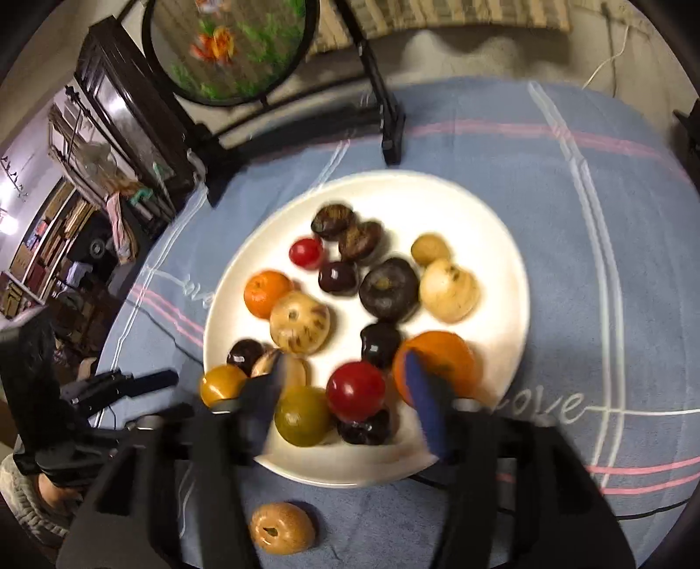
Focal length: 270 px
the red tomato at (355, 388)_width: 3 centimeters
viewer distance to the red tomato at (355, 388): 13 centimeters
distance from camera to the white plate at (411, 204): 22 centimeters
